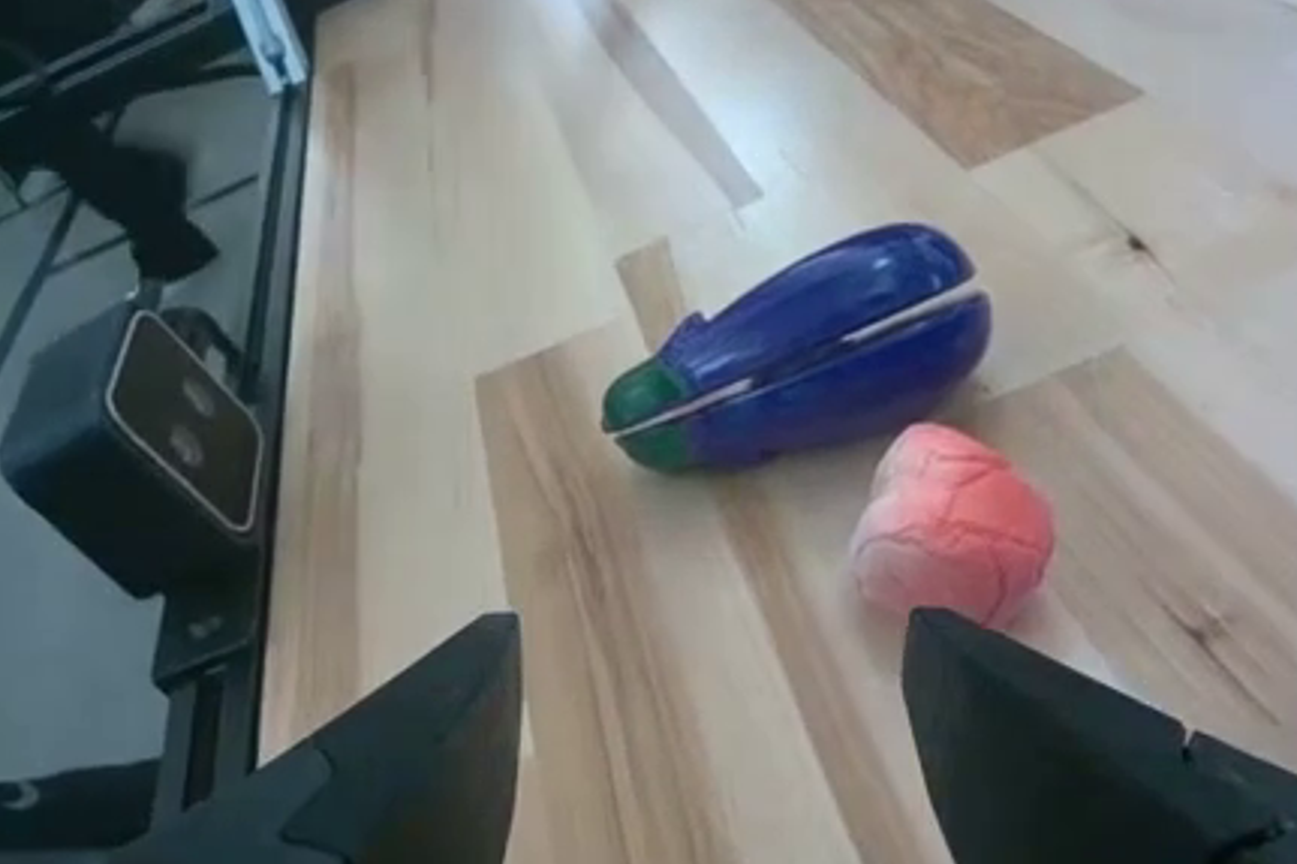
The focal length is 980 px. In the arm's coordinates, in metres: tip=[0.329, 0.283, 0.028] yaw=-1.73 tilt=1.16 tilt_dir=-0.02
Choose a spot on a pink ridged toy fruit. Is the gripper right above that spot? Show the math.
Pink ridged toy fruit: at (952, 549)
Going straight down, the gripper lands at: (799, 820)
Error right in the picture ≈ 0.030 m
Error up in the picture ≈ 0.026 m
Picture right, in the arm's axes = (cos(yaw), sin(yaw)) = (cos(-1.73), sin(-1.73)) = (-0.159, -0.987)
Picture up, in the arm's axes = (-sin(yaw), cos(yaw)) = (0.987, -0.159)
Move = error right × picture right + error up × picture up = 0.030 × (-0.159, -0.987) + 0.026 × (0.987, -0.159) = (0.021, -0.034) m
New position = tip + move = (0.329, 0.283) + (0.021, -0.034) = (0.350, 0.249) m
Length of the move = √(0.021² + (-0.034)²) = 0.040 m
Lined up (within 0.02 m)? 0.040 ≥ 0.02, so no
